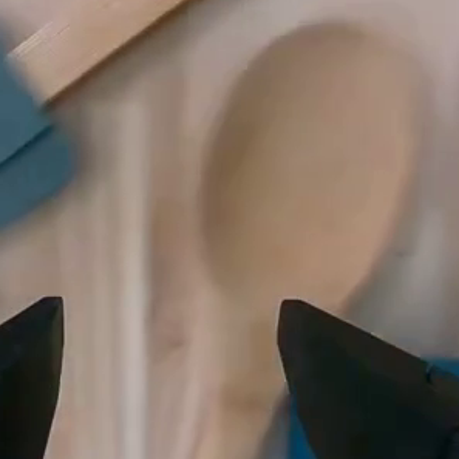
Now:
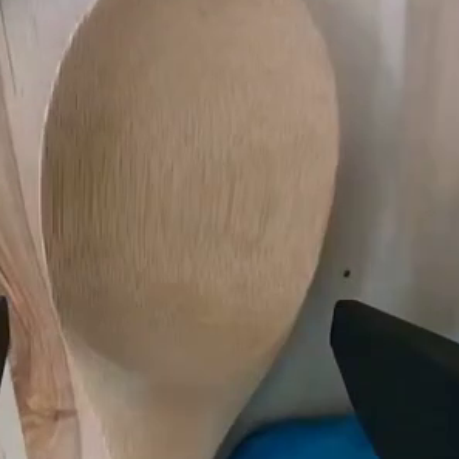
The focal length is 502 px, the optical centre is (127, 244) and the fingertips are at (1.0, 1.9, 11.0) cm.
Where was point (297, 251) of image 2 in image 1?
[371, 231]
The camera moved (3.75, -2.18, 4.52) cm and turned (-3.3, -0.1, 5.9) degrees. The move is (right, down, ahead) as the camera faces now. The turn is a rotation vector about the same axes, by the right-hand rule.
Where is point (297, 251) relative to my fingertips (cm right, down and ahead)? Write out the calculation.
Same point in image 1: (371, 231)
Lens distortion: small
Corrected for the turn = (371, 231) rotated by (3.3, 0.1, -5.9) degrees = (369, 177)
Shift in y = 177 - 251 = -74 px
Pixels from centre = 177 - 244 = -67 px
Depth = (focal length × move down - pixels from centre × move ahead) / shift = (502 × (-2.18) - (-67) × 4.52) / (-74) = (-1094.36 - (-302.84)) / (-74) = -791.52 / (-74) = 10.7 cm
Right of the camera = (x - centre x) × depth / focal length = (297 - 127) × 10.7 / 502 = 3.6 cm
Down from the camera = (y - centre y) × depth / focal length = (251 - 244) × 10.7 / 502 = 0.1 cm
From the fingertips = (right, down, depth) - fingertips = (3.6, 0.1, 10.7) - (1.0, 1.9, 11.0) = (2.6, -1.8, -0.3) cm
Is that point where the fingertips would close? maybe
